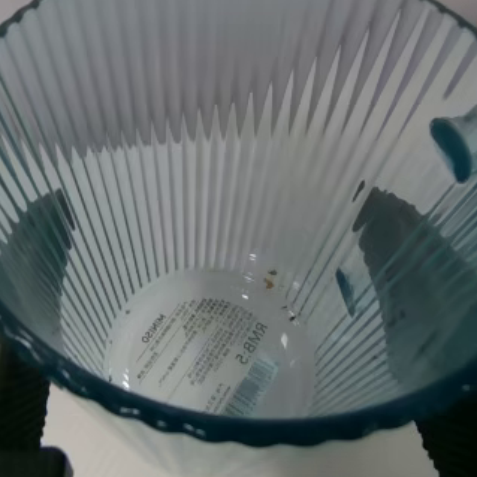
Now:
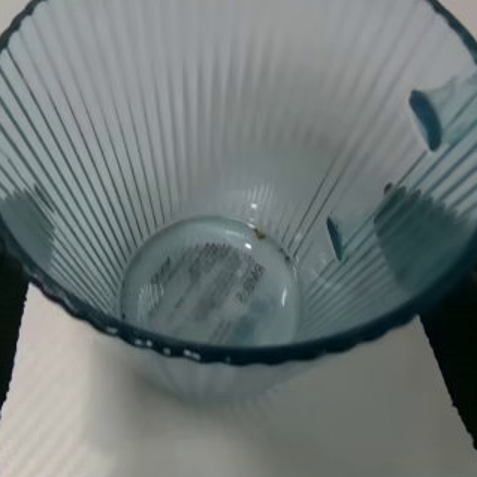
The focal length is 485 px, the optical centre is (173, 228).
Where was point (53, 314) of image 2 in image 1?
[51, 434]
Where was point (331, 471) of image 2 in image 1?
out of view
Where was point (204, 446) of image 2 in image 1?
out of view
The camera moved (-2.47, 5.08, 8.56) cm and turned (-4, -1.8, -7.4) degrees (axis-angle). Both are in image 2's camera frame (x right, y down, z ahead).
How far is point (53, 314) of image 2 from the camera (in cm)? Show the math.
Same point in image 1: (51, 434)
Lens distortion: small
Corrected for the turn = (51, 434) rotated by (4, 1.8, 7.4) degrees = (47, 378)
Parallax in y = 378 - 314 = 64 px
Pixels from centre = 378 - 228 = 150 px
Depth = (focal length * move down - pixels from centre * move ahead) / parallax = (485 * 5.08 - 150 * 8.56) / 64 = (2463.8 - 1284) / 64 = 1179.8 / 64 = 18.4 cm
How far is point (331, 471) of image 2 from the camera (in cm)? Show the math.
Same point in image 1: out of view, so can't triangulate
Depth: about 15.0 cm
